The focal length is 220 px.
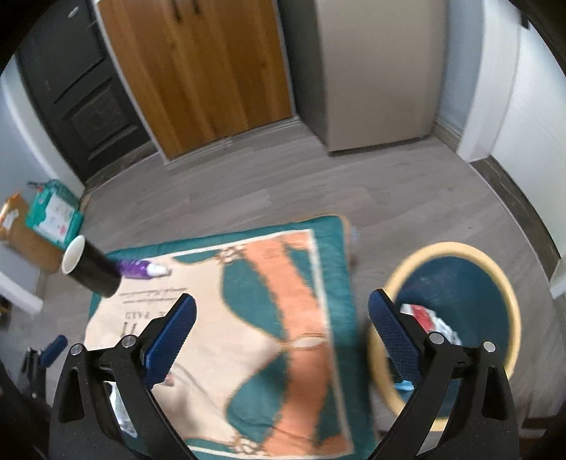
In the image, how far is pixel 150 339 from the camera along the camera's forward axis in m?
0.07

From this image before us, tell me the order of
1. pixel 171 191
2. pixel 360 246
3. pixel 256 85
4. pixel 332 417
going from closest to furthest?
pixel 332 417, pixel 360 246, pixel 256 85, pixel 171 191

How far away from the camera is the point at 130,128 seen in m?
1.03

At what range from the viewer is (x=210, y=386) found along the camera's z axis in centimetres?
22.3

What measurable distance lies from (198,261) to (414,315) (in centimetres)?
40.4

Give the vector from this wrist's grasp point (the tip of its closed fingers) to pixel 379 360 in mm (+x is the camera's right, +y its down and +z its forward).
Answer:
(102, 100, 60)

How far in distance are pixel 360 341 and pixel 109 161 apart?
68.47 inches

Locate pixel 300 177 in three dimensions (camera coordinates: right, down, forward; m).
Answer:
(0.059, -0.198, 0.747)

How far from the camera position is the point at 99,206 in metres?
0.94

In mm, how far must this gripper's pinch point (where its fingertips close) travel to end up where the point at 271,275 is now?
175

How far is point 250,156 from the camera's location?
0.86 meters

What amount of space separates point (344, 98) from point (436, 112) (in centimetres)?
50.2

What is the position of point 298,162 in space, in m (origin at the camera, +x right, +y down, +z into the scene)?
(0.055, -0.268, 0.794)

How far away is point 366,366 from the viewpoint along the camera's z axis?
0.700 ft

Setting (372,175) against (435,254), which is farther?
(372,175)

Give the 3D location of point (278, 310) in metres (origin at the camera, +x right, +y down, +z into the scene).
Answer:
(-0.006, 0.100, 0.273)

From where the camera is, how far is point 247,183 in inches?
30.36

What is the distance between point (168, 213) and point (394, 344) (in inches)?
33.72

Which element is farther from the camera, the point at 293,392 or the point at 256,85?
the point at 256,85

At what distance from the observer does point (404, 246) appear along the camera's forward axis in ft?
1.78

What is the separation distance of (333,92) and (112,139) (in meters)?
1.40

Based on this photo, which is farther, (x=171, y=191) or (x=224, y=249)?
(x=171, y=191)

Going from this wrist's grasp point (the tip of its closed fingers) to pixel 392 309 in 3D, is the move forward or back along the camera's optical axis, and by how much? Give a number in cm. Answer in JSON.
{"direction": "back", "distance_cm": 4.2}

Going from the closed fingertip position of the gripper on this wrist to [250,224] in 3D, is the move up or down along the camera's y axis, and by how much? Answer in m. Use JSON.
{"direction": "up", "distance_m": 0.064}

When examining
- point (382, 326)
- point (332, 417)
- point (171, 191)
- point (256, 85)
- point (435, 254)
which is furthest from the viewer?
point (171, 191)

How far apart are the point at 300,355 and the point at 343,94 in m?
0.70

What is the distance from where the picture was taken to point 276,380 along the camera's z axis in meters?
0.22
